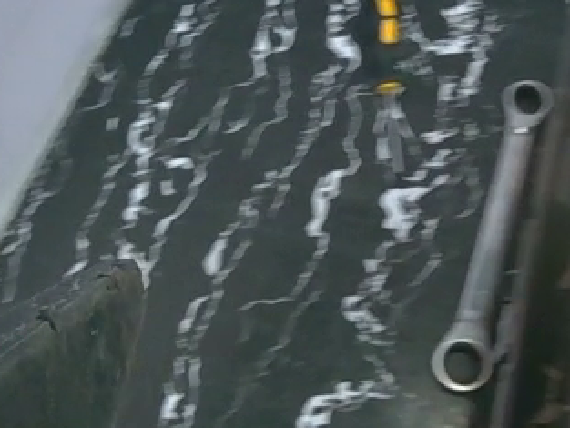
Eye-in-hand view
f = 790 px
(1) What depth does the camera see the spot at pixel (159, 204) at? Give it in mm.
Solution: Around 565 mm.
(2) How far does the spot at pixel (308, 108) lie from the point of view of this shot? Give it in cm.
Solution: I'd say 58.1 cm.
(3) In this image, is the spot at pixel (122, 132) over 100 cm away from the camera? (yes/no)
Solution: no
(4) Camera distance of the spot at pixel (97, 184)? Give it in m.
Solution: Approximately 0.577 m.
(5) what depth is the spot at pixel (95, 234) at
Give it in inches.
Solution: Looks like 22.1 in.
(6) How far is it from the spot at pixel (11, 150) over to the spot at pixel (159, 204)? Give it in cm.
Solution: That's roughly 11.4 cm.
